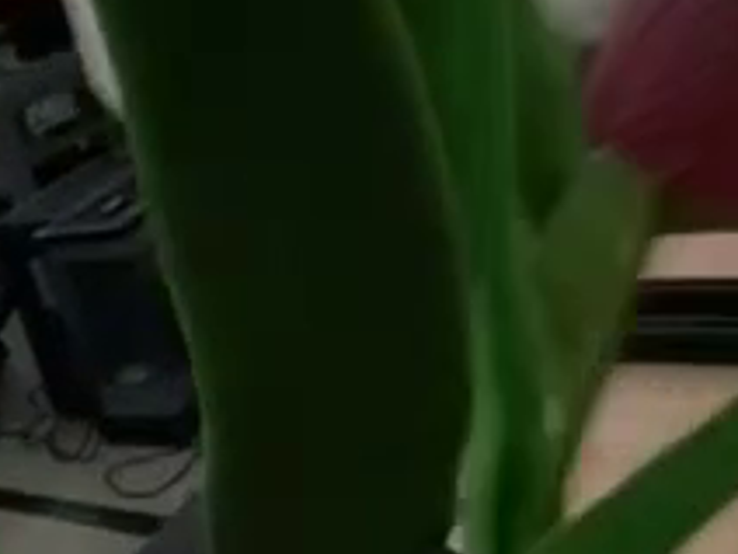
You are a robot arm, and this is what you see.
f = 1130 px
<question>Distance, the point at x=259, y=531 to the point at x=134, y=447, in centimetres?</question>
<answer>My estimate is 251.3 cm.</answer>
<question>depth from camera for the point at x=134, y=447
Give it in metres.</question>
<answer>Estimated at 2.508 m.</answer>
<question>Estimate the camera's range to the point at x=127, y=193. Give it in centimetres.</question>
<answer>252.0 cm.</answer>
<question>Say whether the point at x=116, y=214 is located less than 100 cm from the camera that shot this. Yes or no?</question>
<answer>no</answer>
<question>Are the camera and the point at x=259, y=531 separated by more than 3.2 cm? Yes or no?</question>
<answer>yes</answer>
